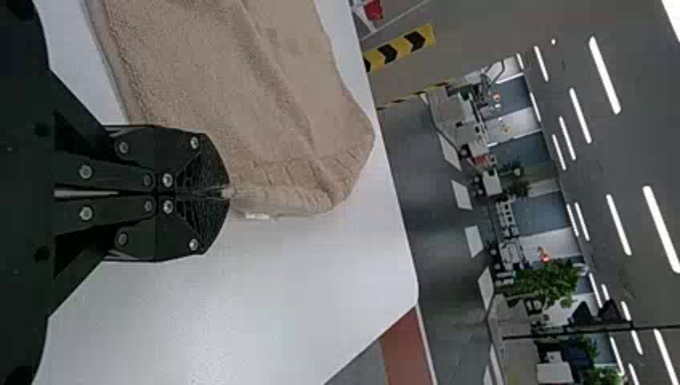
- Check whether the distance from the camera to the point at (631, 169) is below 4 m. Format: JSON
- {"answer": false}
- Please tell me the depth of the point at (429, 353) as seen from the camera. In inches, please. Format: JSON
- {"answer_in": 121}
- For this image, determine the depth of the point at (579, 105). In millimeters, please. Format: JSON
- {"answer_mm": 7225}
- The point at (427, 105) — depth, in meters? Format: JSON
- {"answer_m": 6.51}
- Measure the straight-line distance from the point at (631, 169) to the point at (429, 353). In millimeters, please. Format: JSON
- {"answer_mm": 4774}
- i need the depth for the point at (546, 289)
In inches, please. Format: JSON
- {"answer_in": 297}
